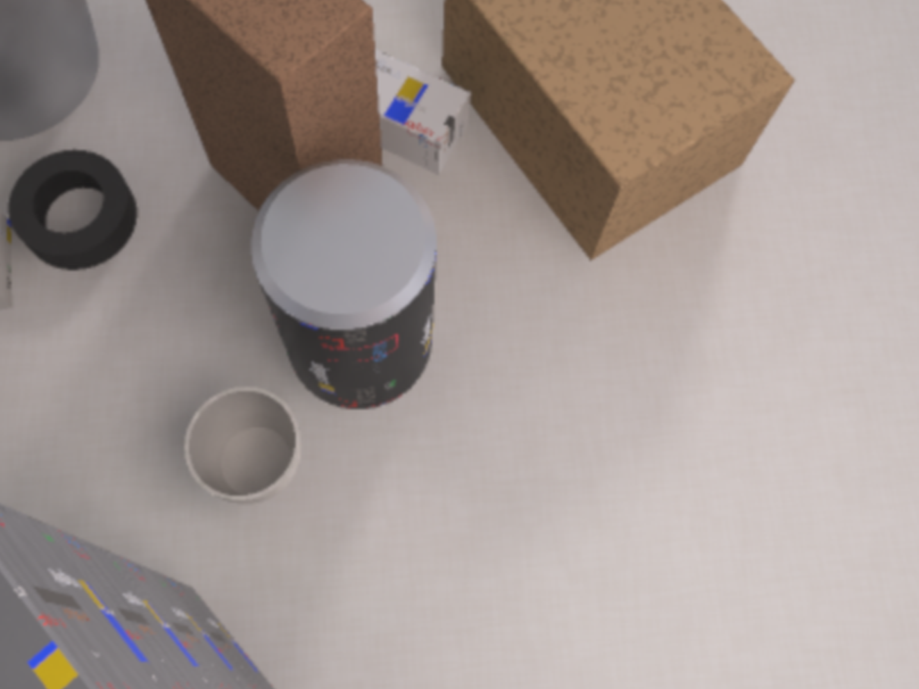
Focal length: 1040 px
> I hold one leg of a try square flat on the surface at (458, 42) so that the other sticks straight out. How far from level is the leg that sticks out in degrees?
0
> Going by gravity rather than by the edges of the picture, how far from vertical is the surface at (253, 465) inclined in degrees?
90
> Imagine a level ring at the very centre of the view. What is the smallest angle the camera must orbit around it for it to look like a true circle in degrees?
18
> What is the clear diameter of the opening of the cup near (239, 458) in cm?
4
